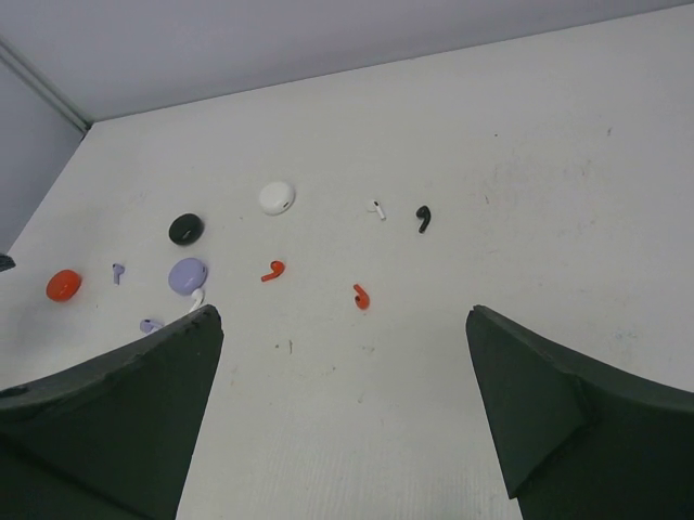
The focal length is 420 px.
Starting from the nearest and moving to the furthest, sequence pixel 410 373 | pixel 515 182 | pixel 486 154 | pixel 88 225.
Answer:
pixel 410 373 < pixel 515 182 < pixel 486 154 < pixel 88 225

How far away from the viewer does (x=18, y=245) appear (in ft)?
2.416

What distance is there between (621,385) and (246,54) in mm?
767

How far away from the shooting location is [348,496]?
351 millimetres

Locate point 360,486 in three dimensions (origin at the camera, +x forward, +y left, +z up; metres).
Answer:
(0.352, -0.010, -0.188)

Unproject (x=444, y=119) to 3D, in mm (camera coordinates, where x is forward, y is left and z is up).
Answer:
(543, -123, 185)

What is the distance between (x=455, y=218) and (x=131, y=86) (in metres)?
0.712

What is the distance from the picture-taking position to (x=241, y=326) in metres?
0.480

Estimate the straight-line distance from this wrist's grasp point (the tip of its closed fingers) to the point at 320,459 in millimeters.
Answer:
276

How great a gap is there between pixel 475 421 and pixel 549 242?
187 mm

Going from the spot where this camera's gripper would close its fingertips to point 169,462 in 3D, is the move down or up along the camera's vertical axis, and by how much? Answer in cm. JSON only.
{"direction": "down", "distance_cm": 3.3}

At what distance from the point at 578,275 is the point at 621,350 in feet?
0.244

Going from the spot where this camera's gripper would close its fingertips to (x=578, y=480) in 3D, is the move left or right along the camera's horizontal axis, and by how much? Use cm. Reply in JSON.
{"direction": "right", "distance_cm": 4.5}

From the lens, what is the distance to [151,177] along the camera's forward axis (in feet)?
2.310

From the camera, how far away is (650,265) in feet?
1.198

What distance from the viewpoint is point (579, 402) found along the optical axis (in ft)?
0.256

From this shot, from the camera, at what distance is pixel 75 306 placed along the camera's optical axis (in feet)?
1.959

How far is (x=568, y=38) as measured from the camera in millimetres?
546

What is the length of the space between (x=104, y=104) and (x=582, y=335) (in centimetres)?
96.2

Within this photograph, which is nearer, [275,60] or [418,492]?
[418,492]

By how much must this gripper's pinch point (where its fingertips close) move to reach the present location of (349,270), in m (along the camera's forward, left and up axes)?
(0.321, -0.003, 0.010)

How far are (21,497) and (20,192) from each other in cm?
98.5

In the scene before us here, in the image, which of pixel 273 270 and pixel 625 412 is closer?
pixel 625 412

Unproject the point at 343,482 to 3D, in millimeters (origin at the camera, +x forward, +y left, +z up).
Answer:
(359, 5, -188)

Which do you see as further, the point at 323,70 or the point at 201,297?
the point at 323,70

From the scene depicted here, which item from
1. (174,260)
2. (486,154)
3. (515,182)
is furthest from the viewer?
(174,260)

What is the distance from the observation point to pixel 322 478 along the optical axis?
1.199 feet
